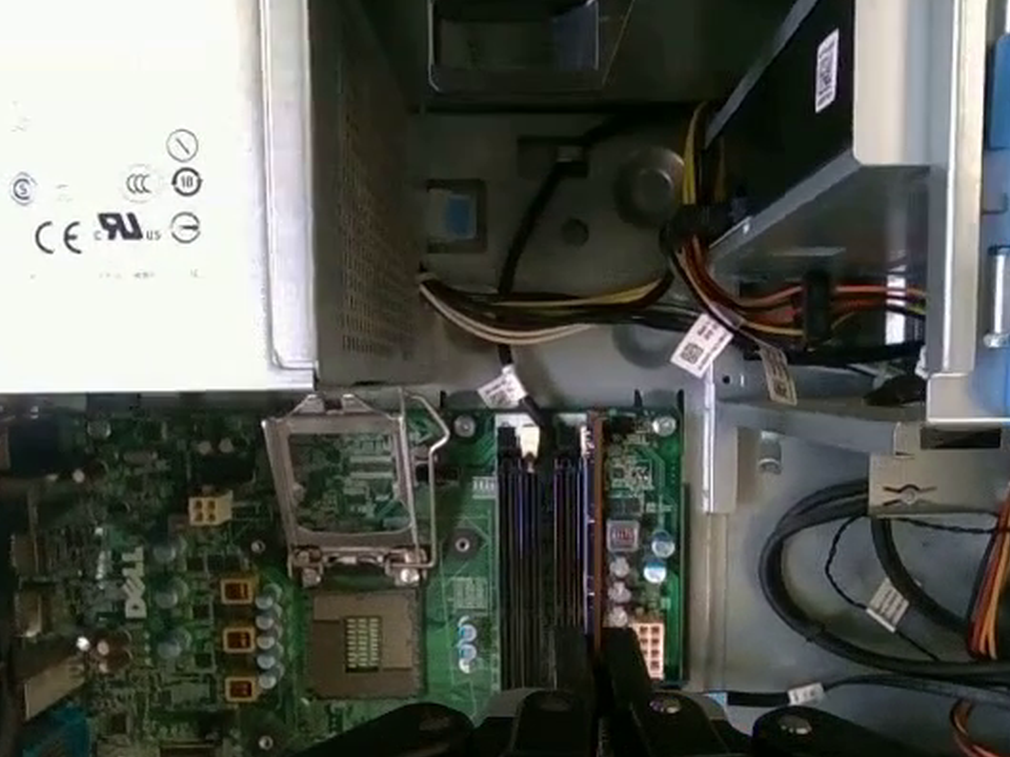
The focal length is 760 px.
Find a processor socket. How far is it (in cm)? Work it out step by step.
Pixel: (363, 647)
Edge pixels: (308, 645), (419, 642)
Apparent span = √((419 - 308)² + (645 - 642)²) = 111 px
Actual span ≈ 4.0 cm
Distance from the camera = focal length · actual span / apparent span = 760 · 4.0 / 111 = 27.4 cm
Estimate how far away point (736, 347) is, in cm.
27.5
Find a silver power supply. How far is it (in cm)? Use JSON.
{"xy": [101, 168], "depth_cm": 12.5}
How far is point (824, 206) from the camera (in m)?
0.157
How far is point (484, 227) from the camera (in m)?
0.275
